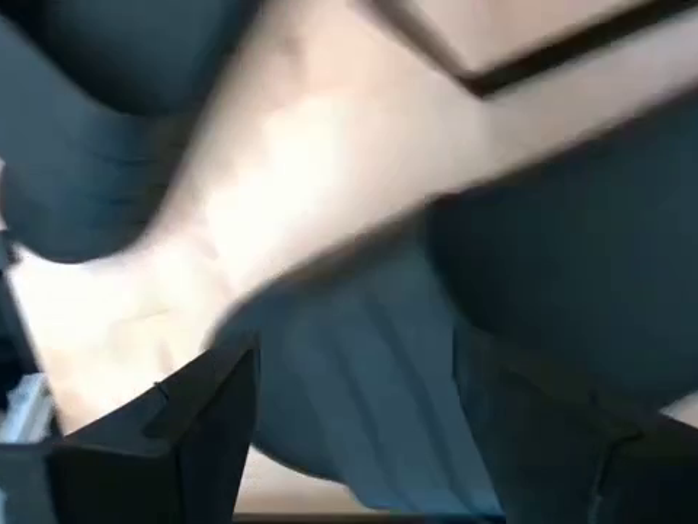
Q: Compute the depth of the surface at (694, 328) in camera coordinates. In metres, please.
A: I'd estimate 0.146 metres.
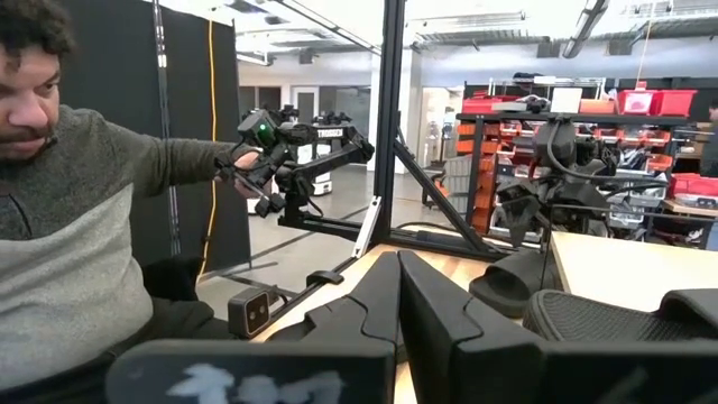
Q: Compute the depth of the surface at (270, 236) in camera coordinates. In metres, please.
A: I'd estimate 3.271 metres.
